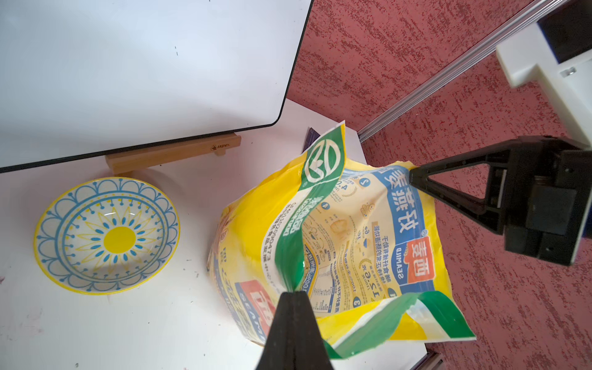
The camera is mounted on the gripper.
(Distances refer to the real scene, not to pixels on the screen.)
<question>From pixel <476, 86>, how far is pixel <388, 240>?</question>
<answer>~26.6 in</answer>
<question>Is pixel <232, 117> further away from the camera than pixel <476, 86>?</question>
<answer>no</answer>
<question>Which is the more distant of pixel <388, 240> and pixel <463, 272>?</question>
<answer>pixel <463, 272></answer>
<question>Need the farther of pixel <428, 170> and pixel <253, 253> from the camera.</question>
<answer>pixel <428, 170></answer>
<question>Give an estimate of the distance between pixel <424, 356> and pixel <428, 170>.</question>
<answer>~24.5 in</answer>
<question>Tell me how far into the scene pixel <424, 356> sits, measured from the camera.</question>
<answer>~22.1 in</answer>
<question>In three-dimensional space, how far apart are pixel <463, 272> and pixel <232, 117>?</question>
<answer>~28.3 in</answer>
